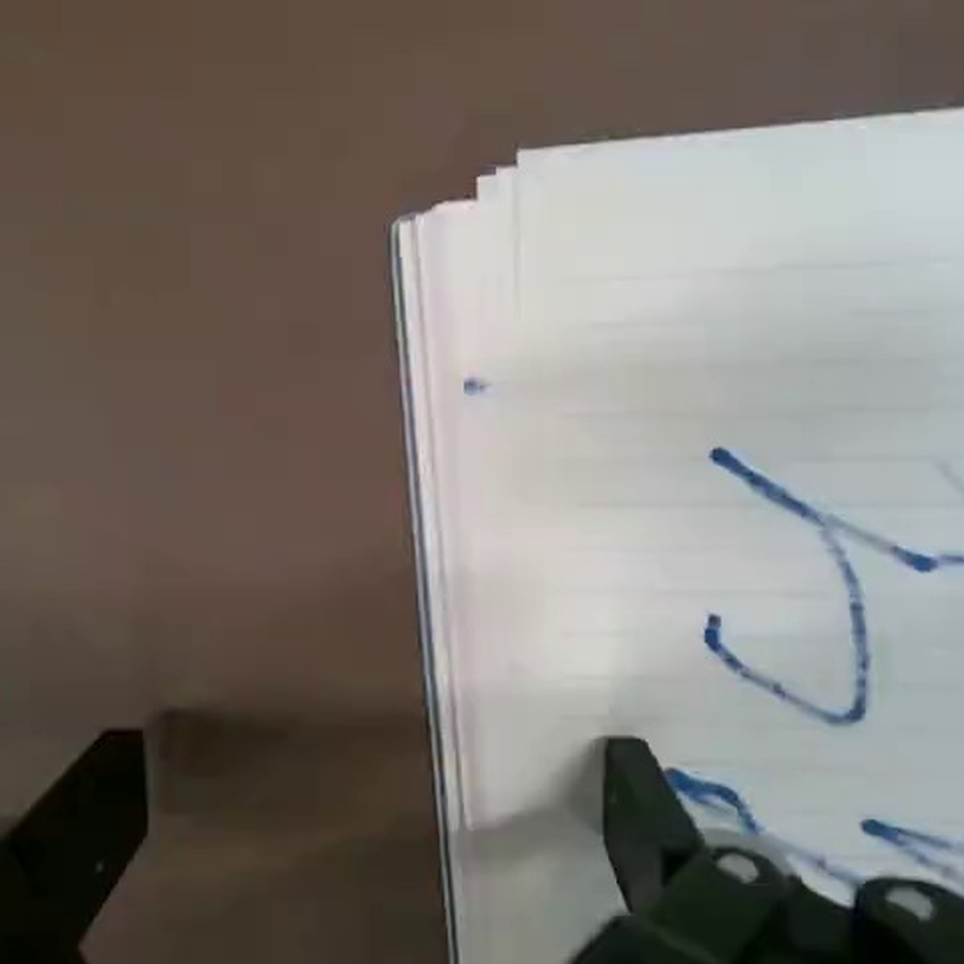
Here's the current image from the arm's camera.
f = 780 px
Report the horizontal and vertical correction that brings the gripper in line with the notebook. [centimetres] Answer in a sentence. In the plane at right angles to the fingers, the tool must move to align with the notebook by 6.3 centimetres right and 7.2 centimetres up.
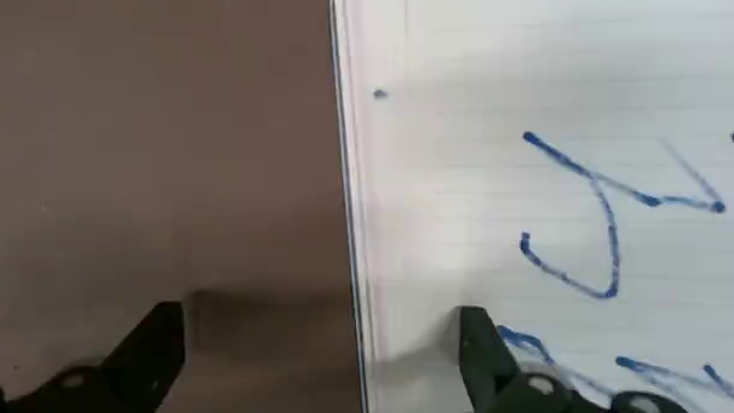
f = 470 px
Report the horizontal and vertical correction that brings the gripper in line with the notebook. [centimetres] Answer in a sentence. In the plane at right angles to the fingers, the tool must move to align with the notebook by 6.2 centimetres right and 7.3 centimetres up.
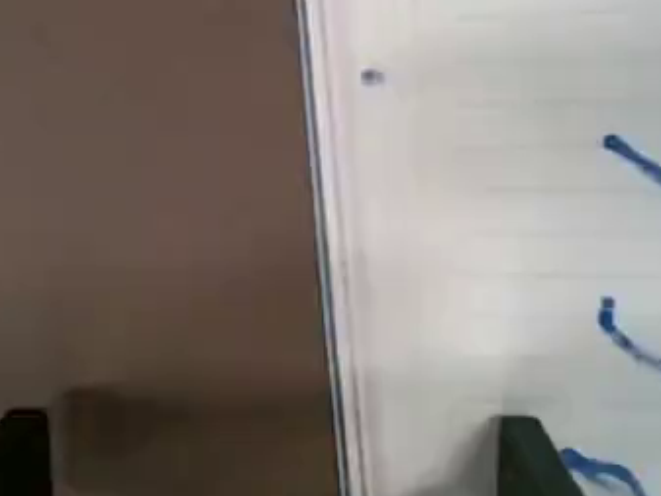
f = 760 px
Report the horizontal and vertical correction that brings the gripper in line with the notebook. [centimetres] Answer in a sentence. In the plane at right angles to the fingers, the tool must move to align with the notebook by 6.4 centimetres right and 7.3 centimetres up.
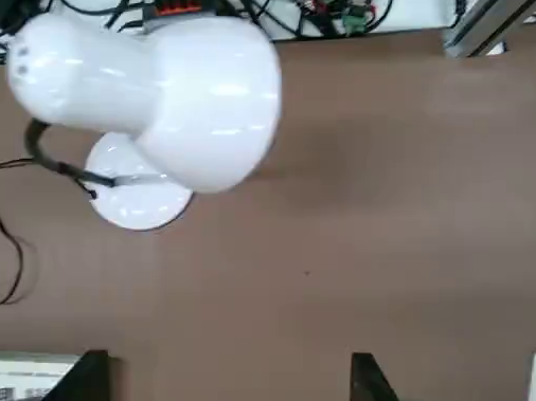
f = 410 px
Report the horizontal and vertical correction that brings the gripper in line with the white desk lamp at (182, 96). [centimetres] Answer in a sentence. In the plane at right angles to the fingers, the tool must move to align with the white desk lamp by 3.2 centimetres left and 11.1 centimetres up.
